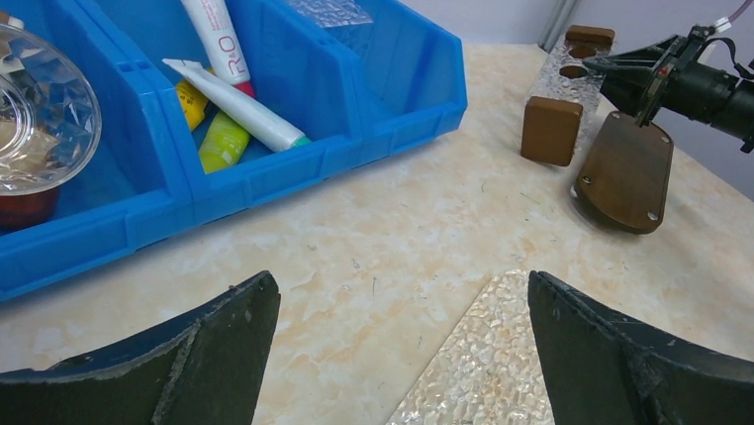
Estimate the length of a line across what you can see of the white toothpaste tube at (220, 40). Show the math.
Physical size ≈ 3.2 cm
Endpoints: (204, 48), (235, 34)
Size in the image = √((235 − 204)² + (48 − 34)²) = 34 px
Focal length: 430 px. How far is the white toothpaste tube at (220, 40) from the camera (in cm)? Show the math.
Depth = focal length × physical size ÷ size in the image = 430 × 3.2 ÷ 34 = 40.5 cm
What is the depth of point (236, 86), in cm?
42.7
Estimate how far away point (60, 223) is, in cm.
24.1
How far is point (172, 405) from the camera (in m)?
0.082
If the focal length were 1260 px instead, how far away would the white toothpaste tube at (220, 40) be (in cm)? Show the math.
Depth = focal length × physical size ÷ size in the image = 1260 × 3.2 ÷ 34 = 118.6 cm
